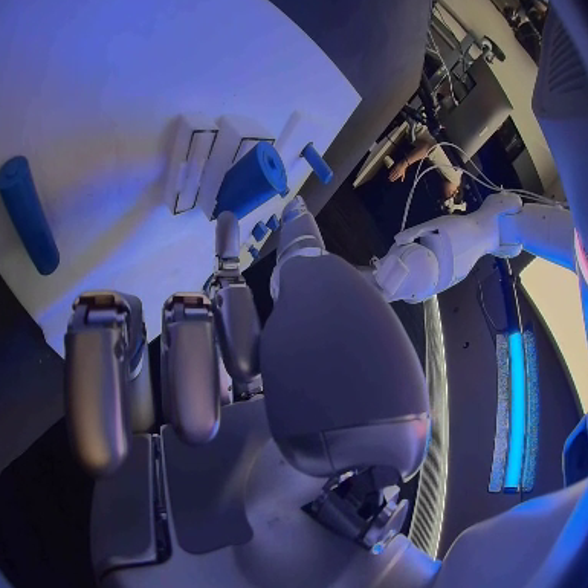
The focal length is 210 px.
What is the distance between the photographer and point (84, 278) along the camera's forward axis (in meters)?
0.097

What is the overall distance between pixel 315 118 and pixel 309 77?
6.4cm

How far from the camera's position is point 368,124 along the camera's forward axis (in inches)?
15.39

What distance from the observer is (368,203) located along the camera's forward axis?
97.47 inches

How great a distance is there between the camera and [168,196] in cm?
11.6

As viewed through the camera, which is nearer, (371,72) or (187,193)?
(187,193)

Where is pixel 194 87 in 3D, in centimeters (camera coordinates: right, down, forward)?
(-4.9, -8.7, 7.7)

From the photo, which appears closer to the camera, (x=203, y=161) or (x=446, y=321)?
(x=203, y=161)

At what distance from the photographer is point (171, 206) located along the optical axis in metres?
0.120

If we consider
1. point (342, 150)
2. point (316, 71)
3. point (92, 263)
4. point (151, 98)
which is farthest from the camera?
point (342, 150)

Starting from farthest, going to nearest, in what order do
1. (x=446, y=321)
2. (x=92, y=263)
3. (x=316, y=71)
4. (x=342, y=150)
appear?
(x=446, y=321) → (x=342, y=150) → (x=316, y=71) → (x=92, y=263)

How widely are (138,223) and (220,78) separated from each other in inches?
3.77

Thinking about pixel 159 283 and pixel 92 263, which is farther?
pixel 159 283

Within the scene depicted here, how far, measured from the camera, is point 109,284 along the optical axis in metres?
0.125

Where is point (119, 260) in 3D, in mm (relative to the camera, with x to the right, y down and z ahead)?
(-133, -19, 120)

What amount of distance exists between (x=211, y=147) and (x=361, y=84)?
0.243 meters

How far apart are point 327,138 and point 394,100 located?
0.318m

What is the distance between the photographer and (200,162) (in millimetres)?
109

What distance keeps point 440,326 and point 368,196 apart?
5.581ft

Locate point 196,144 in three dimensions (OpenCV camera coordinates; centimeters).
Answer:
(-5.3, -6.8, 9.4)

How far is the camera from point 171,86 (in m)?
0.067

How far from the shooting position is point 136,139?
0.072 m

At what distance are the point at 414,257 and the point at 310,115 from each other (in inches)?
9.99
